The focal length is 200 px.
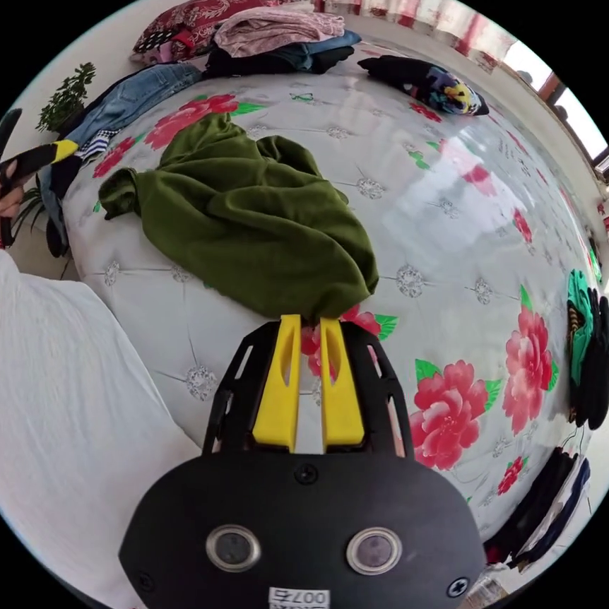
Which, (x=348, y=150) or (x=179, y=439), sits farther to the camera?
(x=348, y=150)

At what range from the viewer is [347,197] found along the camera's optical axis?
0.809ft

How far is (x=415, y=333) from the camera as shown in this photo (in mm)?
216

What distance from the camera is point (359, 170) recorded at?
258 millimetres

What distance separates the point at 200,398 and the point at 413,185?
1.377ft

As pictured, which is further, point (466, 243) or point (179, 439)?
point (466, 243)

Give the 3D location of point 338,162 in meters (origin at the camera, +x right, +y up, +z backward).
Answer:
(0.053, 0.217, -0.260)

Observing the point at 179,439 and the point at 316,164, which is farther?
the point at 316,164

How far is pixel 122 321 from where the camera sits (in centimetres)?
20.4

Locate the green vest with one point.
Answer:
[241, 215]

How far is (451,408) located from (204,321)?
1.092 ft

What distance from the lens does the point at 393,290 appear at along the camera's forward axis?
0.225 metres

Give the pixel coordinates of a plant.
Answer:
(68, 98)

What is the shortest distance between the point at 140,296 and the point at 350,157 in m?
0.365

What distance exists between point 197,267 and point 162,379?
141mm

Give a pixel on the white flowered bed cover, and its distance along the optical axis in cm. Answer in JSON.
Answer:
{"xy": [453, 207], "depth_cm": 25.8}

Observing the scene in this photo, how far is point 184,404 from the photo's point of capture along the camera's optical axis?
0.186 m

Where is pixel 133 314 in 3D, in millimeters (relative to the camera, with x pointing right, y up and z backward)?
(-227, -8, -205)

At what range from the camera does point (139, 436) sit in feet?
0.531

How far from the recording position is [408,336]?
0.215 meters
